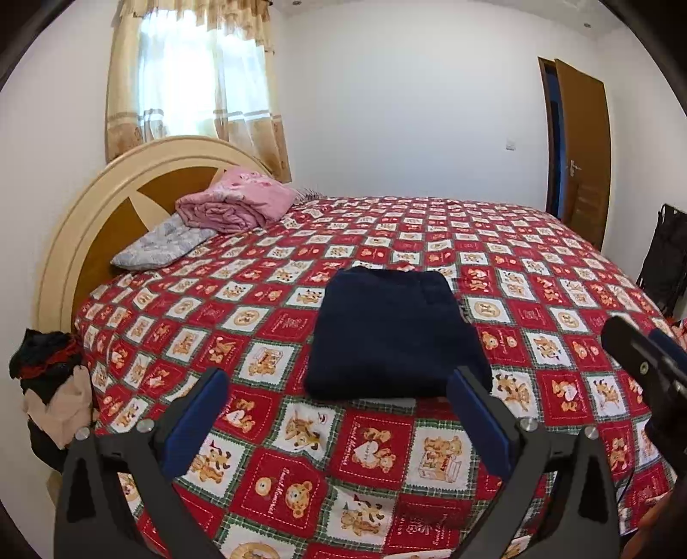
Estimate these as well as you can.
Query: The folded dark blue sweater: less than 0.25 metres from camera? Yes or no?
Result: no
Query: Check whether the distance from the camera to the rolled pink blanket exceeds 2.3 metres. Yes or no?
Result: no
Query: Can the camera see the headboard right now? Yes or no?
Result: yes
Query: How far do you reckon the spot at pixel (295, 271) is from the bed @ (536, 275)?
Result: 0.633 metres
